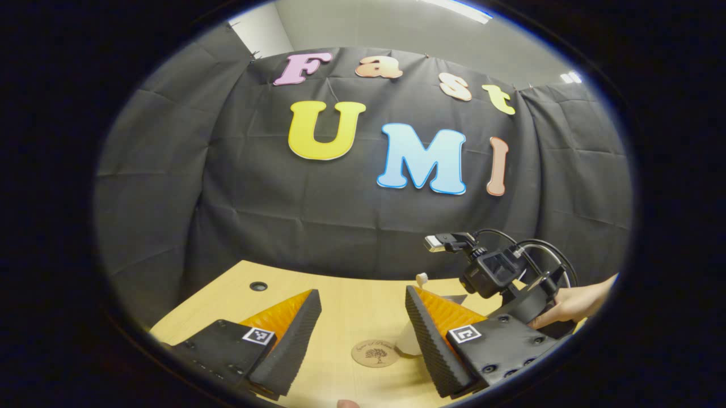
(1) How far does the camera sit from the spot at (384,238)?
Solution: ~697 millimeters
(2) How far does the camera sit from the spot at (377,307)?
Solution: ~432 millimeters
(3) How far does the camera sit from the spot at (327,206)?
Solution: ~686 millimeters
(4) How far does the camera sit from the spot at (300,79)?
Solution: ~669 millimeters
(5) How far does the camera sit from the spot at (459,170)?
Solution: ~706 millimeters
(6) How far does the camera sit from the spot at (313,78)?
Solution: ~672 millimeters
